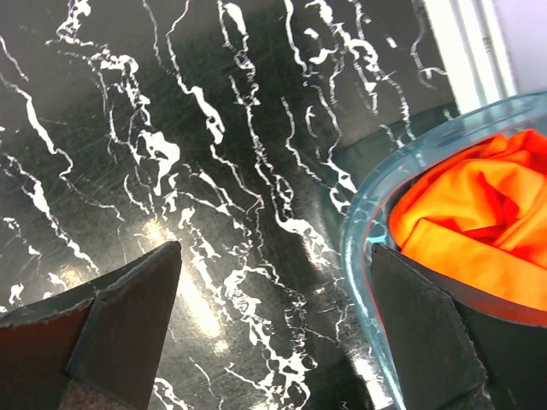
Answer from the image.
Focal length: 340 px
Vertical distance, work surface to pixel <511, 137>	0.03 meters
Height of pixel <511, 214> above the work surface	0.05 meters
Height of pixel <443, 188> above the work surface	0.03 meters
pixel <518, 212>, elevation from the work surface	0.05 meters
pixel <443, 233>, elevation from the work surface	0.03 meters
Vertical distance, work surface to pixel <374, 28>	0.00 meters
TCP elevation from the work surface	0.17 meters
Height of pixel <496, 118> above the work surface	0.09 meters
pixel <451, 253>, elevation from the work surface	0.03 meters
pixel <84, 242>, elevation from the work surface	0.00 meters
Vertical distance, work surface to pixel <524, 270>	0.06 meters
